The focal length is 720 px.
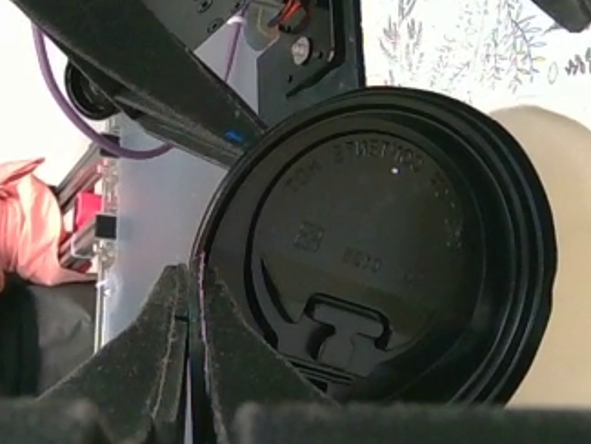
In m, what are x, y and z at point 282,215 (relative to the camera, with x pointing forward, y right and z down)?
(0.163, -0.003, -0.002)

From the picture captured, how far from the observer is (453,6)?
380 mm

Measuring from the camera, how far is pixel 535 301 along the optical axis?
0.587 feet

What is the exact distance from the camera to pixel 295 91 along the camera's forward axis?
519mm

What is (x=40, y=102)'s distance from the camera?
219.6 cm

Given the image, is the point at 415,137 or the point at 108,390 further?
the point at 415,137

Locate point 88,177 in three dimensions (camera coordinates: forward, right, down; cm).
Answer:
(96.4, -28.8, -6.2)

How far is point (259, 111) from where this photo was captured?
56.4cm

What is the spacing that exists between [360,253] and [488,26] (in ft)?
0.744

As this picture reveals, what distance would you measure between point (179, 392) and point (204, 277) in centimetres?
5.0

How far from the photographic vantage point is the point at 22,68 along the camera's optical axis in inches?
86.84

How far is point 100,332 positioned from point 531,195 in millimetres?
780

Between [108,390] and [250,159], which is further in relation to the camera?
[250,159]

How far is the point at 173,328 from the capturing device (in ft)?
0.344

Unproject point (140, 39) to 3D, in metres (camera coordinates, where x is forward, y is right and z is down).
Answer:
(0.162, -0.036, -0.043)

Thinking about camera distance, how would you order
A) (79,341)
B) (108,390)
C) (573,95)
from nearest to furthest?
(108,390) → (573,95) → (79,341)

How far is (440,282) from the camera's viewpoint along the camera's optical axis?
179 mm

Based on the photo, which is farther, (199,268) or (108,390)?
(199,268)

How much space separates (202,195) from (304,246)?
19.19 inches

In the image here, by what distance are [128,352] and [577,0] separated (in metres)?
0.172

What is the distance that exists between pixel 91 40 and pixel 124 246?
70.2cm

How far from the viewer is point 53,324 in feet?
3.491

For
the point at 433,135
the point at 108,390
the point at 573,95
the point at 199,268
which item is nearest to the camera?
the point at 108,390
